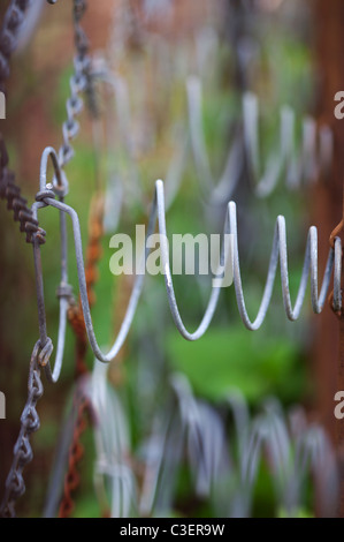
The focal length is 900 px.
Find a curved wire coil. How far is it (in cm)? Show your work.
Position in the image: (168, 278)
Endpoints: (37, 273), (338, 278)
Size in pixels = sqrt((338 - 37)^2 + (278 - 273)^2) = 301 px
True size ≈ 12.0 cm
Distance from the camera = focal length * true size / size in pixels = 900 * 12.0 / 301 = 35.9 cm
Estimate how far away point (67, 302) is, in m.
0.386
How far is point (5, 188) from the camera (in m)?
0.331
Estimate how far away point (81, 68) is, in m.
0.406
